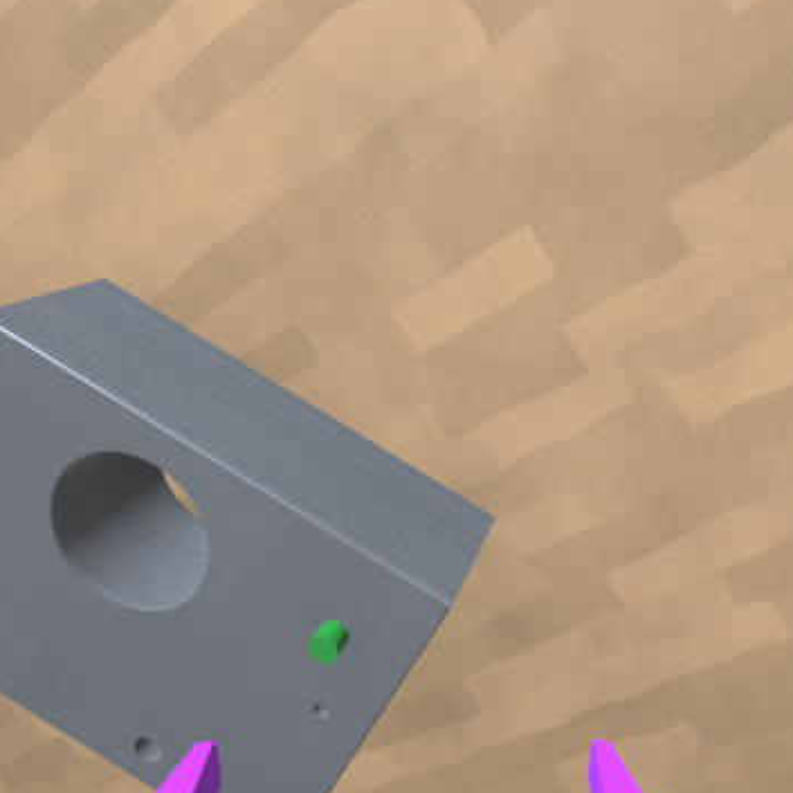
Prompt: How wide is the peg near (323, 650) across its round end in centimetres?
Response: 0.8 cm

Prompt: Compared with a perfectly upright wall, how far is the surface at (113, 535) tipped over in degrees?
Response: 0°

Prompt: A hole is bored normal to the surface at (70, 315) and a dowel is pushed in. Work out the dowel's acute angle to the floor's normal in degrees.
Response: 90°

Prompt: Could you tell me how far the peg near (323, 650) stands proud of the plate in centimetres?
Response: 0.7 cm

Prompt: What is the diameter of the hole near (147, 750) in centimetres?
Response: 0.9 cm

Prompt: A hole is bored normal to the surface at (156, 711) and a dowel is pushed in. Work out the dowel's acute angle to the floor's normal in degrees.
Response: 0°

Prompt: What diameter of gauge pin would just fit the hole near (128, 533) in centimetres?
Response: 4.5 cm

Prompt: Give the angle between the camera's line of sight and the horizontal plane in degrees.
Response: 65°

